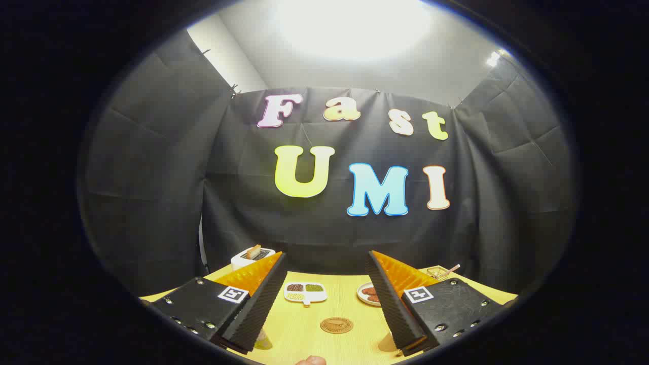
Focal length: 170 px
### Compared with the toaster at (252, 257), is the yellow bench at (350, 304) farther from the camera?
No

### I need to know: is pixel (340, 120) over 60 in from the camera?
No

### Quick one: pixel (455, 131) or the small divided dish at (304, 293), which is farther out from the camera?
Pixel (455, 131)

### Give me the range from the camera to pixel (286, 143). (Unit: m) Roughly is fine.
Roughly 0.81 m

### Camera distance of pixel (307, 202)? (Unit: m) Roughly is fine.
Roughly 0.76 m

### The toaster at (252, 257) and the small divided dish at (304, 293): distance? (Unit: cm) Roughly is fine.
Roughly 23 cm

